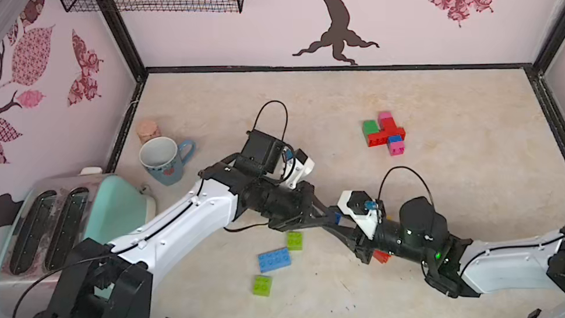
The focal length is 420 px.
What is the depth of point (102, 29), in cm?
109.0
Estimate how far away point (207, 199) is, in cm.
56.9
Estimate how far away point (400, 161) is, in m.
1.036
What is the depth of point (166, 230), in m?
0.501
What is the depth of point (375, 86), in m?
1.203
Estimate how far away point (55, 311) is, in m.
0.437
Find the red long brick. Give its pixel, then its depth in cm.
(374, 139), 106.1 cm
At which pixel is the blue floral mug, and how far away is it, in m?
(162, 158), 0.979 m
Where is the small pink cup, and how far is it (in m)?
(147, 130), 0.956 m
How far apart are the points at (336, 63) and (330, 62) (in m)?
0.022
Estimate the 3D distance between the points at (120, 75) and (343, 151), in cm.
66.7
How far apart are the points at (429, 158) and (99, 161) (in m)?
0.831
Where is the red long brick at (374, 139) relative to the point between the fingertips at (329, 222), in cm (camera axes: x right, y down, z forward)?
11.8, -13.6, 26.0
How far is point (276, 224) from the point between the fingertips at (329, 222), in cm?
10.5
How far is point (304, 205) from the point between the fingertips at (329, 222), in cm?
10.7
